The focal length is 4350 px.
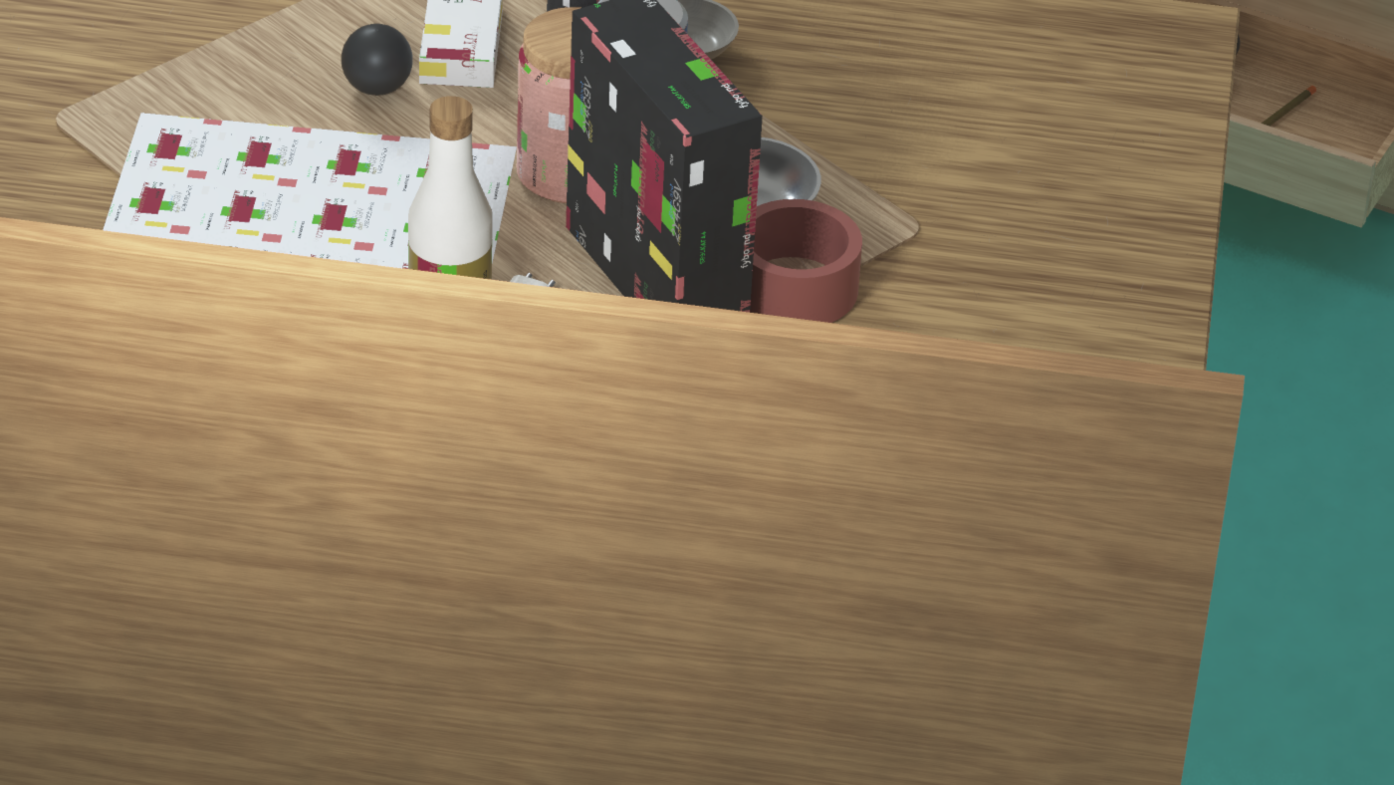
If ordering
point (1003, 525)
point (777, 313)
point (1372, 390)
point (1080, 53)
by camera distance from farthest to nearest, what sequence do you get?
1. point (1372, 390)
2. point (1080, 53)
3. point (777, 313)
4. point (1003, 525)

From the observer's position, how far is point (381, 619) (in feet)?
9.635

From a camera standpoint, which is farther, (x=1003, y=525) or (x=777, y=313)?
(x=777, y=313)

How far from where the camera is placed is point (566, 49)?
3.280 meters

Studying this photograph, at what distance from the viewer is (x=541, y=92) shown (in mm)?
3287

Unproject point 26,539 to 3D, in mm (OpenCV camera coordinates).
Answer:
(-453, 99, 2939)

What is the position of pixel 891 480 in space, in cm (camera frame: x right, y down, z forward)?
(12.5, 5.7, 279.2)

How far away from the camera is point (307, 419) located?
9.297 ft

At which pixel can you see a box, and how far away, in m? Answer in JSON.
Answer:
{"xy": [460, 42], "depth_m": 3.465}

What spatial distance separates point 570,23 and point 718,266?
0.253 meters

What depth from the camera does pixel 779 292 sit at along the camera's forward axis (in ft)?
10.588

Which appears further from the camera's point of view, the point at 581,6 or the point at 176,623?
the point at 581,6

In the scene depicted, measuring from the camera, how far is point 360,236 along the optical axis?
3.309 meters

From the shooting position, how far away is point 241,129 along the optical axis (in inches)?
134.16

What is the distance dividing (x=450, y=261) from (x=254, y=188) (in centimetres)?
30.6

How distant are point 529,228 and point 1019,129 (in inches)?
16.31

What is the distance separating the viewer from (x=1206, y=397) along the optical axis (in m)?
2.711
